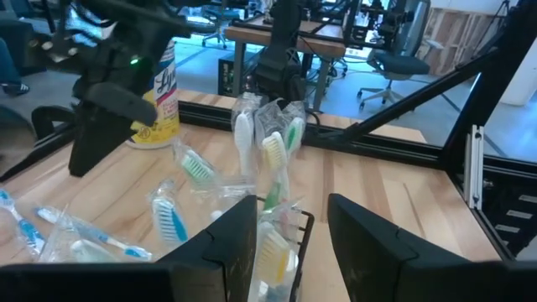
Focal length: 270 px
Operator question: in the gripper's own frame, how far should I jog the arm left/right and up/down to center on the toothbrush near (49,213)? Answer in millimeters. left 303, down 140
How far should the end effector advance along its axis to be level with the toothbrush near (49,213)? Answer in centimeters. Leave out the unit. 20.9
